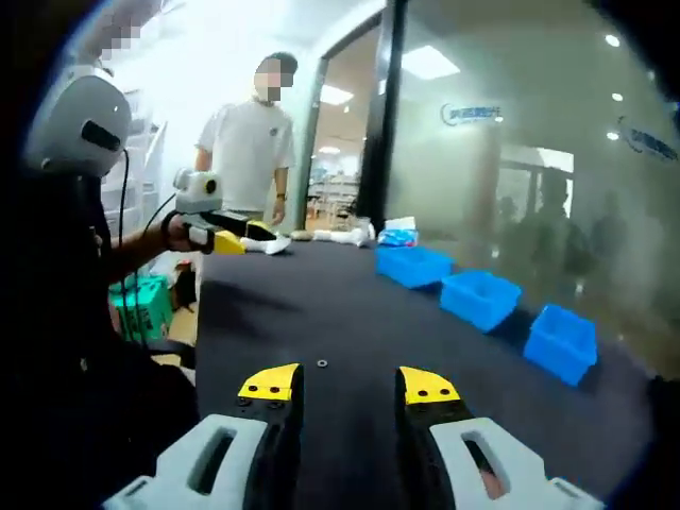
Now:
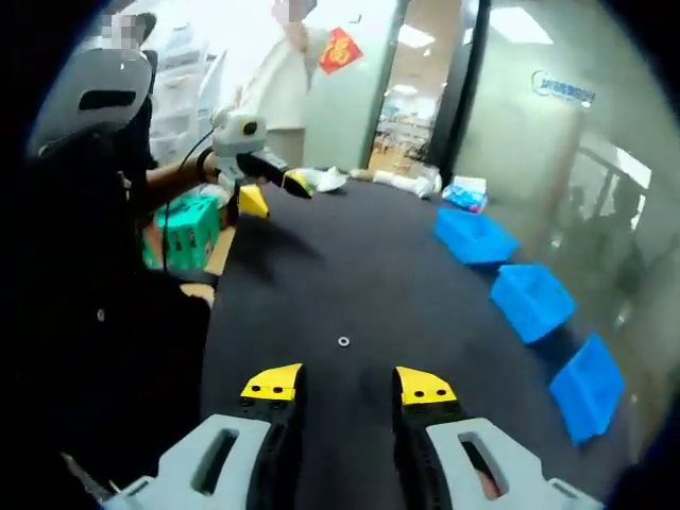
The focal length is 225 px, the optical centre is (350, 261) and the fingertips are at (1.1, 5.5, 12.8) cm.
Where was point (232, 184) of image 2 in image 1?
[205, 233]
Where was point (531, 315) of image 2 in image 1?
[483, 308]
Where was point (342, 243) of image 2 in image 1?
[300, 292]
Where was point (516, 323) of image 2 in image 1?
[471, 319]
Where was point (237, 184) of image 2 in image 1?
[210, 233]
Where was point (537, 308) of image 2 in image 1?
[487, 302]
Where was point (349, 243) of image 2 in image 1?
[305, 291]
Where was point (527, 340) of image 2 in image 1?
[486, 329]
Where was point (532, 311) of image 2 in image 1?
[484, 306]
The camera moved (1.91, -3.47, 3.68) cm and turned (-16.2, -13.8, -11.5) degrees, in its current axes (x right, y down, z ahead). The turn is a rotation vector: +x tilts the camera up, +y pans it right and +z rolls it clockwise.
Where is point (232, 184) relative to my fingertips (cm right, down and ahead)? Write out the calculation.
Same point in image 1: (205, 233)
Lens distortion: too large to triangulate
Depth by eye ≈ 25.2 cm
Right of the camera ≈ -15.4 cm
Down from the camera ≈ -10.1 cm
From the fingertips = (right, down, depth) − fingertips = (-15.4, -10.1, 25.2) − (1.1, 5.5, 12.8) = (-16.5, -15.6, 12.4) cm
Between the fingers? no
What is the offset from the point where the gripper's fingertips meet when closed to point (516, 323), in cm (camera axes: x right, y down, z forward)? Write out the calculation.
Same point in image 1: (471, 319)
Lens distortion: too large to triangulate
Depth by eye ≈ 24.8 cm
Right of the camera ≈ 23.7 cm
Down from the camera ≈ 8.8 cm
From the fingertips = (right, down, depth) − fingertips = (23.7, 8.8, 24.8) − (1.1, 5.5, 12.8) = (22.6, 3.3, 12.0) cm
Between the fingers? no
